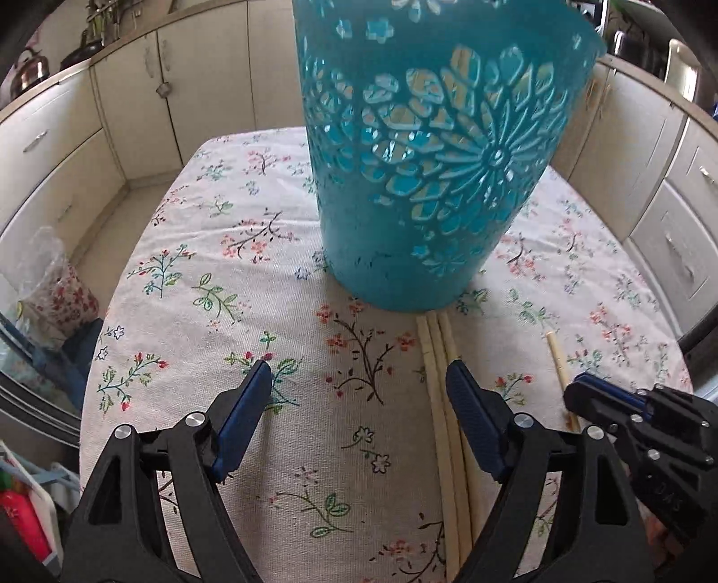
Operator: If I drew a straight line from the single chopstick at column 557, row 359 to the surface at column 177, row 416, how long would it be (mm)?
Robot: Approximately 215 mm.
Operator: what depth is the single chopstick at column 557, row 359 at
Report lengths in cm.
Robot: Around 14 cm.
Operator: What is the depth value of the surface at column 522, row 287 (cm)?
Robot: 17 cm from the camera.
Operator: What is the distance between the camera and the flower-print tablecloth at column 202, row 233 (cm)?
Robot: Approximately 18 cm.
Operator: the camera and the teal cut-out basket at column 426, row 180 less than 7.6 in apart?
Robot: Yes
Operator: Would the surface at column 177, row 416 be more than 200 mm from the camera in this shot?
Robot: No
